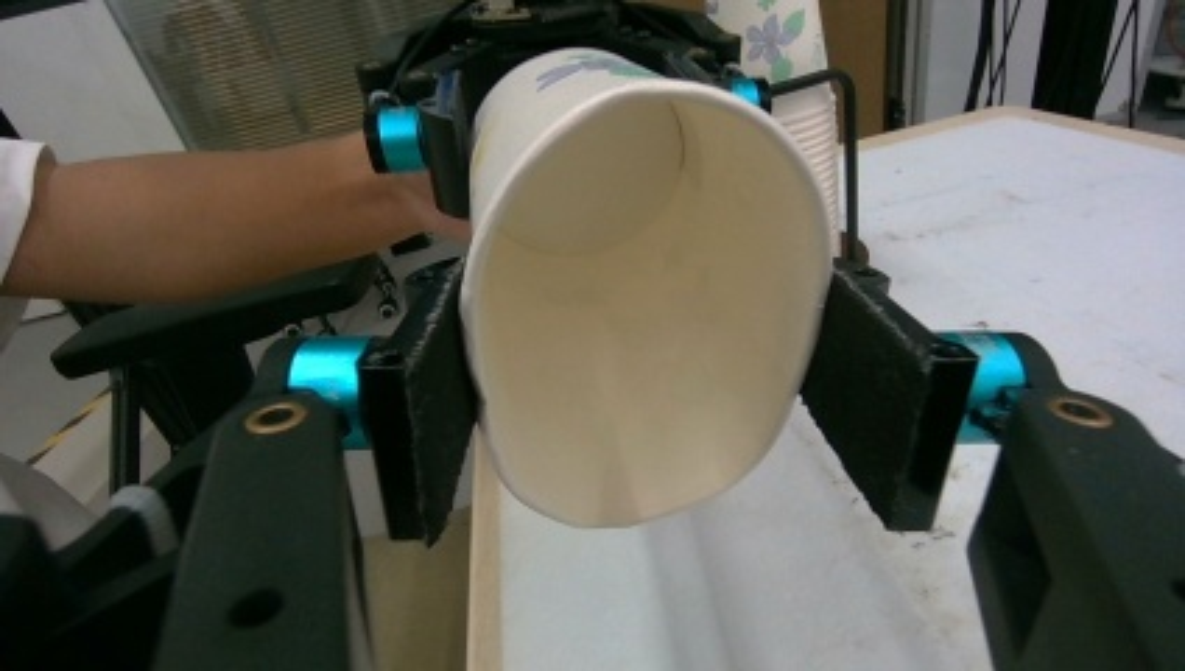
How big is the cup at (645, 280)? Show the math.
True size ≈ 7.5 cm
Endpoints: (628, 525), (660, 79)
Size in the image = √((660 − 628)² + (525 − 79)²) = 447 px
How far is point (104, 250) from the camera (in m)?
0.325
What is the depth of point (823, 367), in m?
0.103
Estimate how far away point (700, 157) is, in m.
0.134
